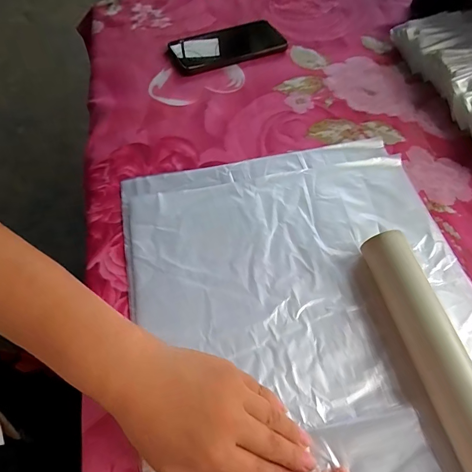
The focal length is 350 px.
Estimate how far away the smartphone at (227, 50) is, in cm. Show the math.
Opposite edges: (173, 60), (282, 35)
Actual span across the line of sight ≈ 16.4 cm
Span in the image = √((282 − 173)² + (60 − 35)²) = 112 px
Depth = focal length × actual span ÷ span in the image = 350 × 16.4 ÷ 112 = 51.2 cm
